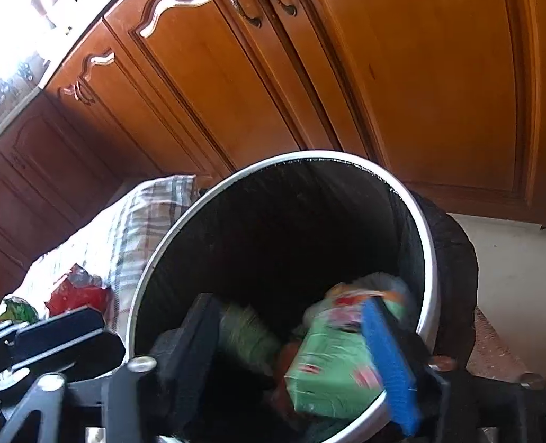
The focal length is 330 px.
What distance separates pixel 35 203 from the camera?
49.90 inches

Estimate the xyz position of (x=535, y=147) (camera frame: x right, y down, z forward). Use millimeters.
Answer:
(422, -119, 392)

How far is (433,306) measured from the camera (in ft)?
0.385

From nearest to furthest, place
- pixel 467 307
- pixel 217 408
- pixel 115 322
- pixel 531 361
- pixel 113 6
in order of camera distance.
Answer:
1. pixel 467 307
2. pixel 217 408
3. pixel 115 322
4. pixel 531 361
5. pixel 113 6

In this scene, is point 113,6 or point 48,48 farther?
point 48,48

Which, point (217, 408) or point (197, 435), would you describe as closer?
point (197, 435)

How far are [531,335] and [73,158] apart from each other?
1.822m

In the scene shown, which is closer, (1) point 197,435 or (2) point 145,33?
(1) point 197,435

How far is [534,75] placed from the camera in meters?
0.309

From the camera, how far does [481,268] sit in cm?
57.0

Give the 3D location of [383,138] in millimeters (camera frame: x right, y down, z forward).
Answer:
(208, -157, 580)

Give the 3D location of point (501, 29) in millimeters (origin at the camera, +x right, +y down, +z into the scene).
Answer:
(293, -250, 290)

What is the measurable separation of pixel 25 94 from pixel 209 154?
138.7 centimetres

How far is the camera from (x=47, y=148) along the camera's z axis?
127.3cm

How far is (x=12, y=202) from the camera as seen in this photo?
1.180 meters

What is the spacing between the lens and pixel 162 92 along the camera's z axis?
78.7 centimetres

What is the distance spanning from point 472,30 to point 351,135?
1.059 feet

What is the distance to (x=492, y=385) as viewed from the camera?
0.065 metres

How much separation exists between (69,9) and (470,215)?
2288mm

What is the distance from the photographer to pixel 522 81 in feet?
1.080

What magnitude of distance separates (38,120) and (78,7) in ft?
2.645

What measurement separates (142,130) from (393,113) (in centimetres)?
83.7

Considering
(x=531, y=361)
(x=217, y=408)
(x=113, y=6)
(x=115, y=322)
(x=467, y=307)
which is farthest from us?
(x=113, y=6)
